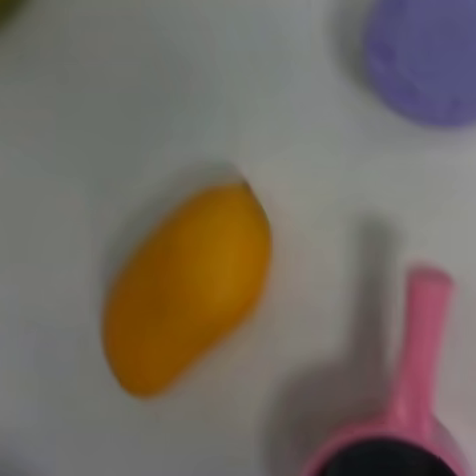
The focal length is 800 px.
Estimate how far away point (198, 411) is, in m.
0.447
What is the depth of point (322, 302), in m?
0.429
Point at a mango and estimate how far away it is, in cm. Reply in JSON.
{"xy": [189, 289], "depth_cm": 39.5}
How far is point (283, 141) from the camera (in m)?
0.439
